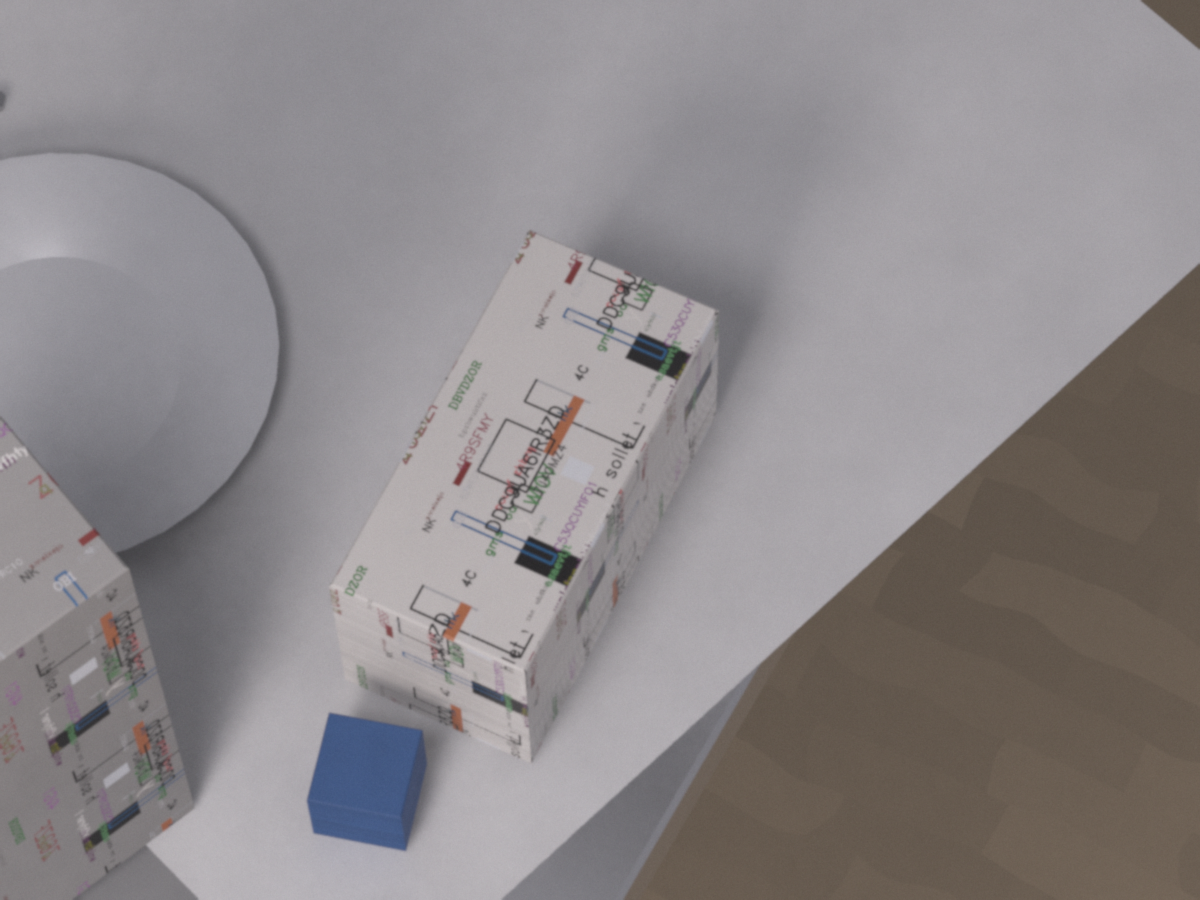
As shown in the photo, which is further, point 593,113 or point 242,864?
point 593,113

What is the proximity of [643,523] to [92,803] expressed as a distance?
192 millimetres

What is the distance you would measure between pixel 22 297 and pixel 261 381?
3.39 inches

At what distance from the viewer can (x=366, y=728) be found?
1248mm

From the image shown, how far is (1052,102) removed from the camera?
137.1 cm

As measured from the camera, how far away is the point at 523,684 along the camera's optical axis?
1.22 meters

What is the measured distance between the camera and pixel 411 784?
1.25m

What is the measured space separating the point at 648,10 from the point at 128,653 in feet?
1.12

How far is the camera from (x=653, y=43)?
138.2 cm

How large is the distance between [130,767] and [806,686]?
111.0 cm

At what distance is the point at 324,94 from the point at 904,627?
988 mm

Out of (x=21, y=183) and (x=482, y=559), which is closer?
(x=482, y=559)

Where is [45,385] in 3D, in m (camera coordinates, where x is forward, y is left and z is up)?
(1.326, 0.174, 0.020)

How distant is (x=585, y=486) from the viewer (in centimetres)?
123.3

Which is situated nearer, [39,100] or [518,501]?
[518,501]

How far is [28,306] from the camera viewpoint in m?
1.34

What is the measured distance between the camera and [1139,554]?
232.3 cm

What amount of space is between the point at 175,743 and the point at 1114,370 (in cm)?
123.0

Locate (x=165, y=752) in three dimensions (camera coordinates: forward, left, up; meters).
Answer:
(1.219, 0.125, -0.087)

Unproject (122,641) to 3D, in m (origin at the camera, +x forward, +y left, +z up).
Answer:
(1.140, 0.129, -0.052)

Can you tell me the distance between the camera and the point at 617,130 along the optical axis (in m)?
1.37
